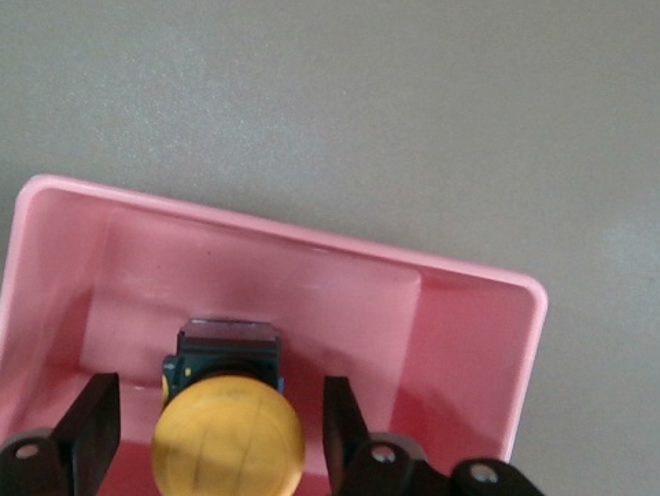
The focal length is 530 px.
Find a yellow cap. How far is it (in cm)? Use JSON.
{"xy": [227, 440], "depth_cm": 12.9}
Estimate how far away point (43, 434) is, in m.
0.122
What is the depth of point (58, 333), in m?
0.175
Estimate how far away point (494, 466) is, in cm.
10.5
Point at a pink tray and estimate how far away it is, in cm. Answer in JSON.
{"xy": [431, 334], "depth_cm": 20.2}
